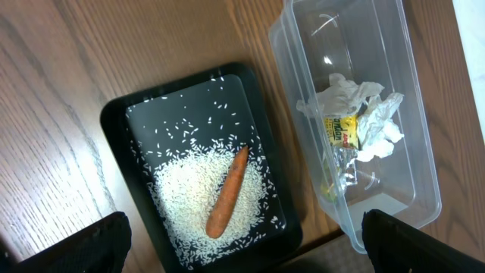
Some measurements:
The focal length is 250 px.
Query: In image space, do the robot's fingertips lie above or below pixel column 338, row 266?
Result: Above.
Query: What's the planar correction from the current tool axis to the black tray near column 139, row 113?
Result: 136 mm to the left, 40 mm down.
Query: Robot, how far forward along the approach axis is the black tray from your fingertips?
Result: Roughly 227 mm.
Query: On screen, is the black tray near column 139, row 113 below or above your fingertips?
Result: Above.
